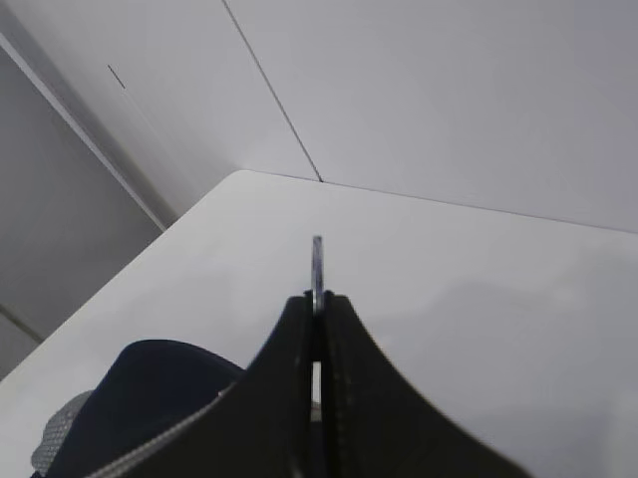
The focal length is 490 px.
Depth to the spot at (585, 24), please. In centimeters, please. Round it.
30 cm
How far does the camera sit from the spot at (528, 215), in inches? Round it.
18 in
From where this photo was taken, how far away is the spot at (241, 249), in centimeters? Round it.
62 cm
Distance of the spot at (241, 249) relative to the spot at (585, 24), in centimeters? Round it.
44 cm
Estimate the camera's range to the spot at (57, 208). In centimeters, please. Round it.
113 cm
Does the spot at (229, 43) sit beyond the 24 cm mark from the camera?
Yes
